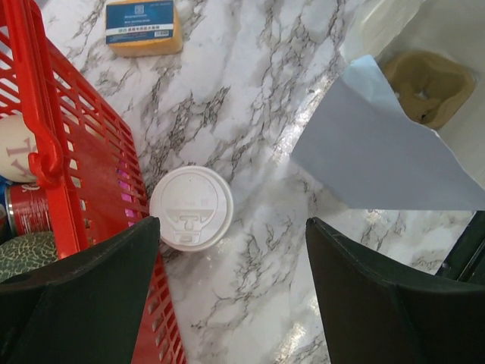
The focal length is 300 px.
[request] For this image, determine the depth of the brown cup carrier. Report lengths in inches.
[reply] Roughly 15.1 in.
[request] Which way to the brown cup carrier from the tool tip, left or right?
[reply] Right, no doubt.
